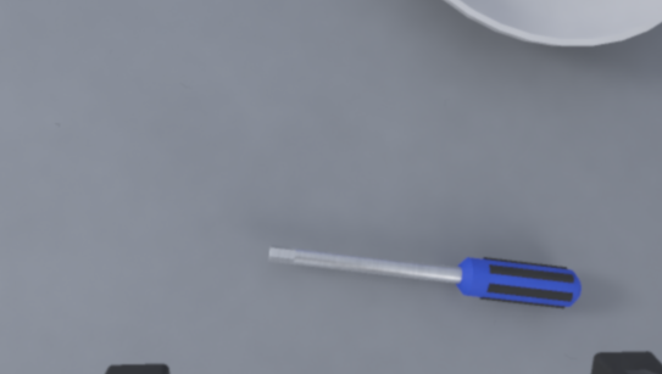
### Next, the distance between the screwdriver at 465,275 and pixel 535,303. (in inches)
Going straight from the screwdriver at 465,275 to pixel 535,303 covers 1.3 in.

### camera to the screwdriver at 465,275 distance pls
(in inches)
The estimated depth of the screwdriver at 465,275 from the camera is 9.7 in.

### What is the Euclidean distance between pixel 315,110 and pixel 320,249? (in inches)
Pixel 315,110 and pixel 320,249 sit about 2.4 in from each other.

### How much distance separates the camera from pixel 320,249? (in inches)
The camera depth at pixel 320,249 is 10.1 in.

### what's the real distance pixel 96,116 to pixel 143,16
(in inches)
A straight line from pixel 96,116 to pixel 143,16 would be 2.0 in long.

